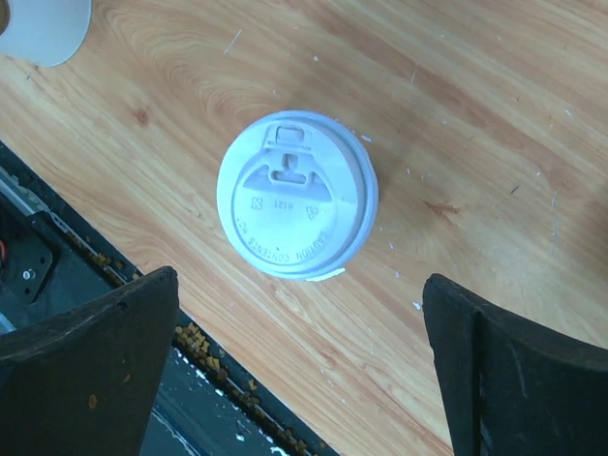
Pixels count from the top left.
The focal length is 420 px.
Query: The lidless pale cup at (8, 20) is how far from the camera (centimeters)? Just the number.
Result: 31.9
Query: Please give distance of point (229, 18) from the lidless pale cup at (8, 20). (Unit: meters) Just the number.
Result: 0.167
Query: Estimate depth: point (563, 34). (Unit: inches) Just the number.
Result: 9.8
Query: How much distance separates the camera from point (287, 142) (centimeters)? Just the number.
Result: 20.7
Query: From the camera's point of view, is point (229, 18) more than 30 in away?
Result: No.
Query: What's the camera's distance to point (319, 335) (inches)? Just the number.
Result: 12.9
